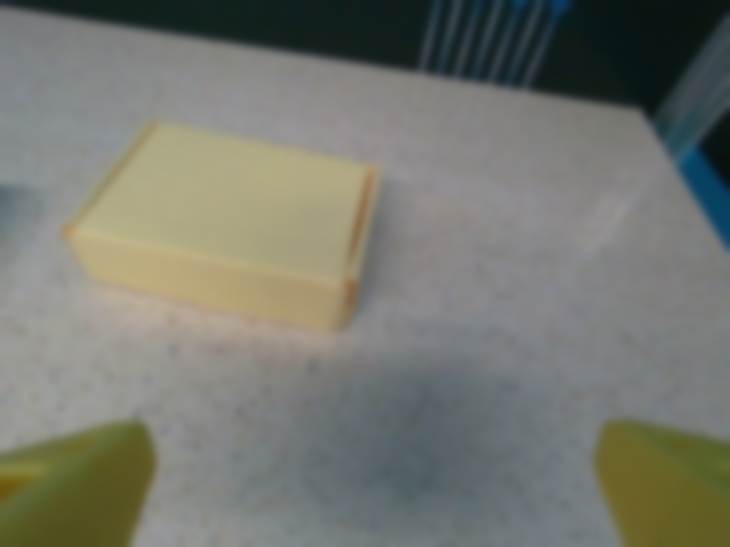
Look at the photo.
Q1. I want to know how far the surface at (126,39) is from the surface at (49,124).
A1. 14.5 cm

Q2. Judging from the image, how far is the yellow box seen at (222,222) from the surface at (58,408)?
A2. 11.8 cm

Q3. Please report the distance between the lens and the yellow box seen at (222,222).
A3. 23.9 cm

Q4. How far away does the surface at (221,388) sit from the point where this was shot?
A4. 22.6 cm

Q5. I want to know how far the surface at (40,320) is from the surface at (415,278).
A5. 21.3 cm

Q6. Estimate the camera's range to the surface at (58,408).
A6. 20.9 cm

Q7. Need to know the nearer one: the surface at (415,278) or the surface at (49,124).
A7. the surface at (415,278)

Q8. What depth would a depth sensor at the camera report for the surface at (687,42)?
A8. 42.5 cm

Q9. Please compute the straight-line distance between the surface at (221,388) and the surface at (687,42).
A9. 51.5 cm

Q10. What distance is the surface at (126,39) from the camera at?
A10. 42.3 cm

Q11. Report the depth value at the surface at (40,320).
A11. 23.5 cm

